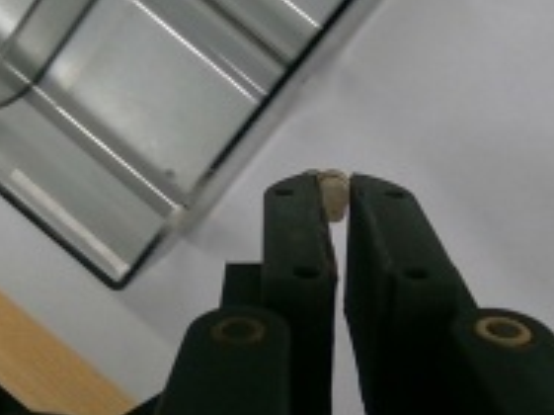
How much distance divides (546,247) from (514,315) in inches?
4.25

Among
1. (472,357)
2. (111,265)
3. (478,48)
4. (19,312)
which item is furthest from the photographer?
(19,312)

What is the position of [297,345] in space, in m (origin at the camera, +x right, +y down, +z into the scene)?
(0.002, 0.016, 0.075)

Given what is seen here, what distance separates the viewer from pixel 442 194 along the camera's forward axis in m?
0.17

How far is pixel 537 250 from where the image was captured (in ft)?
0.56

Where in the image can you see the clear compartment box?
(99, 42)

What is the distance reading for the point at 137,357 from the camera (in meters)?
0.19

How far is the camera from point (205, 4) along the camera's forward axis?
172 millimetres

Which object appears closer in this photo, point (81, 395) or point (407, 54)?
point (407, 54)

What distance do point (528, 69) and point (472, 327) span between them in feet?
0.37

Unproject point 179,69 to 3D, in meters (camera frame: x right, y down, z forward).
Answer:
(-0.027, -0.038, 0.176)

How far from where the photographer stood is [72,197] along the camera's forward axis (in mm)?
186

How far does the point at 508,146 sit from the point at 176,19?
94mm

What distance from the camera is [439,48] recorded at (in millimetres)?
166

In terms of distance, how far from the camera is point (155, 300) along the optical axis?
7.40 inches

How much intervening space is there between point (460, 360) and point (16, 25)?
16.0cm

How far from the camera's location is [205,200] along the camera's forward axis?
0.18 metres

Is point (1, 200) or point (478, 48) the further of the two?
point (1, 200)
